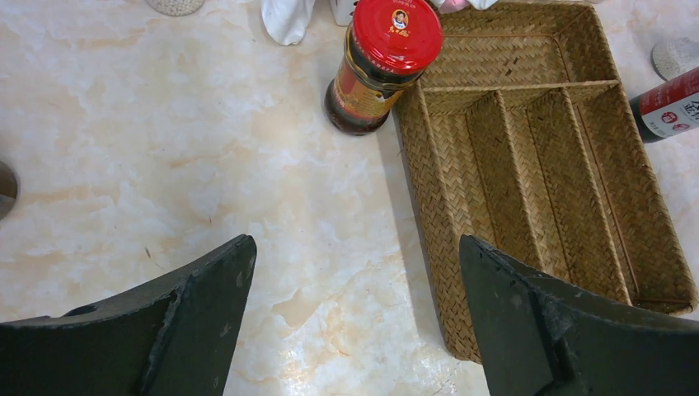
Prompt: In 3D, how far are the fingertips from the brown woven tray near (532, 176)? I need it in cm. Digits only.
Response: 33.6

Prompt: Estimate the straight-line distance from the gripper tips to the red-lidded jar near (394, 30). I need it in cm. Digits only.
Response: 16.6

